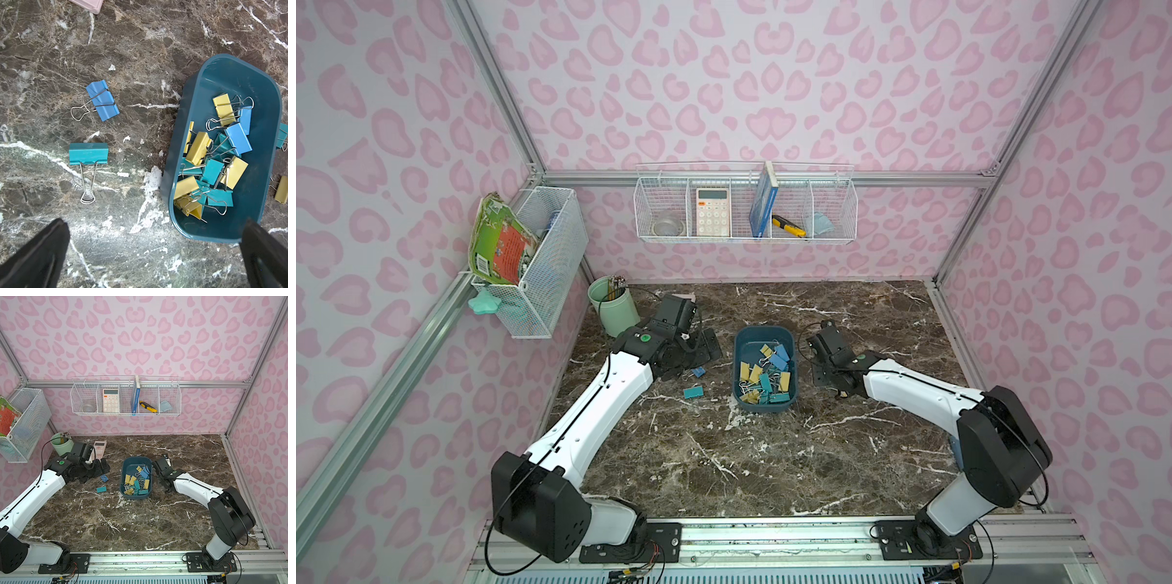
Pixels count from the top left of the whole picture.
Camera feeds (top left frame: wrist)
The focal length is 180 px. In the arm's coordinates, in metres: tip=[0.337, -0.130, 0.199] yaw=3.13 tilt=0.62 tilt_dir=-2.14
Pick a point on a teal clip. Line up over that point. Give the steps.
Teal clip: at (87, 154)
Going straight down, the gripper lands at: (109, 168)
Gap right in the picture ≈ -0.030 m
Gap up in the picture ≈ 0.022 m
Picture right, in the arm's axes = (cos(yaw), sin(yaw)) = (cos(3.13), sin(3.13)) = (-1.000, 0.012)
Picture up, in the arm's axes = (-sin(yaw), cos(yaw)) = (-0.012, -1.000)
Move = gap right · picture right + gap up · picture up = -0.030 · (-1.000, 0.012) + 0.022 · (-0.012, -1.000) = (0.030, -0.022) m
Goal = tip + move = (0.337, -0.130) + (0.030, -0.022) = (0.367, -0.152) m
Distance to move = √(0.030² + (-0.022)²) = 0.037 m
Lined up to begin with (within 0.02 m)? 0.037 ≥ 0.02, so no
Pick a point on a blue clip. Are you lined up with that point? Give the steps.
Blue clip: at (102, 101)
Going straight down, the gripper lands at: (109, 168)
Gap right in the picture ≈ -0.012 m
Gap up in the picture ≈ 0.089 m
Picture right, in the arm's axes = (cos(yaw), sin(yaw)) = (cos(3.13), sin(3.13)) = (-1.000, 0.012)
Picture up, in the arm's axes = (-sin(yaw), cos(yaw)) = (-0.012, -1.000)
Move = gap right · picture right + gap up · picture up = -0.012 · (-1.000, 0.012) + 0.089 · (-0.012, -1.000) = (0.011, -0.089) m
Goal = tip + move = (0.337, -0.130) + (0.011, -0.089) = (0.348, -0.219) m
Distance to move = √(0.011² + (-0.089)²) = 0.090 m
Lined up (within 0.02 m)? 0.090 ≥ 0.02, so no
